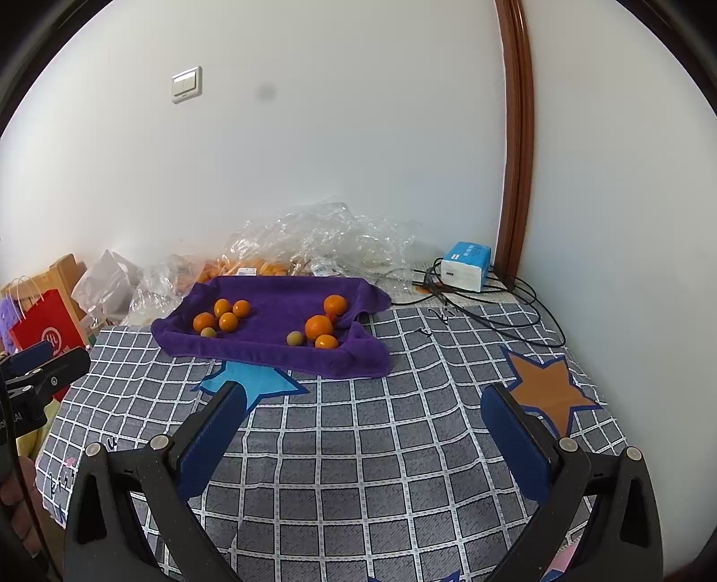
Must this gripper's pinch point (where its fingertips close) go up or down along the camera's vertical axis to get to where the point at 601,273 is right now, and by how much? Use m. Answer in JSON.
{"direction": "up", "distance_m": 0.091}

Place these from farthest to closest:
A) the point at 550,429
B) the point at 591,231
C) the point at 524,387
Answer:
the point at 591,231
the point at 524,387
the point at 550,429

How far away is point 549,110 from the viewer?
14.91 inches

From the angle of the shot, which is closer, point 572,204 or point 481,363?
point 481,363

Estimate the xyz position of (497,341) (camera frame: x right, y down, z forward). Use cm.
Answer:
(21.6, 5.9, 40.8)

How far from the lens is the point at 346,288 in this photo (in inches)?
20.26

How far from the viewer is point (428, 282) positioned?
56.7 centimetres

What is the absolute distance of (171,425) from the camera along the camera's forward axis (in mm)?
270

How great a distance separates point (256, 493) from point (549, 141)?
0.771 metres

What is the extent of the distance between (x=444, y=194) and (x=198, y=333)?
60.5 centimetres

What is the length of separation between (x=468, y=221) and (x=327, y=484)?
2.104 feet

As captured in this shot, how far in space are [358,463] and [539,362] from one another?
30.5 centimetres

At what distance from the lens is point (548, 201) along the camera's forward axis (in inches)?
18.68

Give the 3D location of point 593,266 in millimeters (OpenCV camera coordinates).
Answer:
(409, -68, 361)

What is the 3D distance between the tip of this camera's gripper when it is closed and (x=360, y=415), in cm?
20.2

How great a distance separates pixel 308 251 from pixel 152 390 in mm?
421

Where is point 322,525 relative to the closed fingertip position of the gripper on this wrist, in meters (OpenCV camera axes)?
(-0.039, 0.168, 0.065)

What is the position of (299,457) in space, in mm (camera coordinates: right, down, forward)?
(-68, 163, 257)

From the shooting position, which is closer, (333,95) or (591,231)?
(591,231)

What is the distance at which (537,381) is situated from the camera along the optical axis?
0.326 metres

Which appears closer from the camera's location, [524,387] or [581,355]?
[524,387]

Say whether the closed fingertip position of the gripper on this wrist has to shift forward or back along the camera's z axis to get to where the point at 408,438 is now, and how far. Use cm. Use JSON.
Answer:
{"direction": "forward", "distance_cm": 14.7}

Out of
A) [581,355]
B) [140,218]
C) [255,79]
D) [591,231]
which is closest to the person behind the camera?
[591,231]

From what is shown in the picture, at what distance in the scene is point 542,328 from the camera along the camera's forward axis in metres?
0.433

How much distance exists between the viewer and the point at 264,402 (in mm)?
323

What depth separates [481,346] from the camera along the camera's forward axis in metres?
0.398

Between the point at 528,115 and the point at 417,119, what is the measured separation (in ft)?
0.882
